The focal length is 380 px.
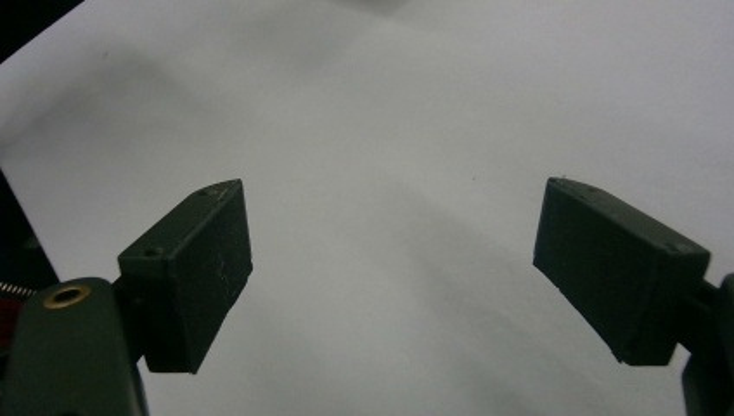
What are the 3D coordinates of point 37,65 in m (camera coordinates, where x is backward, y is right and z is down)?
(-0.401, -0.353, -0.153)

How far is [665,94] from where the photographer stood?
0.573 feet

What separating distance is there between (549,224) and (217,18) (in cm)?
35.0

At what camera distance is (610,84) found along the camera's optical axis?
187mm

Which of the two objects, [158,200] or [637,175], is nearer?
[637,175]

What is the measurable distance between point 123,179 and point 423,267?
222mm

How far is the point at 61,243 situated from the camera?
0.248 meters

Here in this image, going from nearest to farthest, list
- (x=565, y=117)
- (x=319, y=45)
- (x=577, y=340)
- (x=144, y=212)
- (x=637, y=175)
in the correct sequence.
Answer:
(x=577, y=340) < (x=637, y=175) < (x=565, y=117) < (x=144, y=212) < (x=319, y=45)

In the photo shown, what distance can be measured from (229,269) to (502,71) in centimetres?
18.7

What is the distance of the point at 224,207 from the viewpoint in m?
0.087

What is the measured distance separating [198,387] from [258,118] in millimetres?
163

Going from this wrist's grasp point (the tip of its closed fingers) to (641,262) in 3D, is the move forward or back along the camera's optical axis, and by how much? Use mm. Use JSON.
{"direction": "back", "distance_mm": 48}

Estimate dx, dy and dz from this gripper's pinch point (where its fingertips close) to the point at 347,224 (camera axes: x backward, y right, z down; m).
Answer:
(-0.078, -0.019, 0.002)

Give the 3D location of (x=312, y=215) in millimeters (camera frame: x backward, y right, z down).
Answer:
(-199, -28, 4)

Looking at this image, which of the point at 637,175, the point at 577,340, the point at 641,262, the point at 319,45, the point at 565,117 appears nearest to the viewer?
the point at 641,262

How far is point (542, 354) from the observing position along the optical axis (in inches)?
5.39

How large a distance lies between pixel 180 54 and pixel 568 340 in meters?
0.350

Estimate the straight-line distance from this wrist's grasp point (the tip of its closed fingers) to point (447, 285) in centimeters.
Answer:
6.1

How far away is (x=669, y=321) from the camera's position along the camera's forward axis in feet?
0.211

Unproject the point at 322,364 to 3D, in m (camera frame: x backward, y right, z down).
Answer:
(-0.159, -0.018, 0.067)

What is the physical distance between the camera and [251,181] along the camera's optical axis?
224 mm

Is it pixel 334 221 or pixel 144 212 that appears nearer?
pixel 334 221

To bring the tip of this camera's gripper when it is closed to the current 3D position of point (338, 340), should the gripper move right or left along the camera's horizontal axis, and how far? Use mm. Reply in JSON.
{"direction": "left", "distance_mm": 21}

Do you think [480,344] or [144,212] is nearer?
[480,344]

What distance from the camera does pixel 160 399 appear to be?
0.568 ft

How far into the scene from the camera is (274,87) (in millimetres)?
263
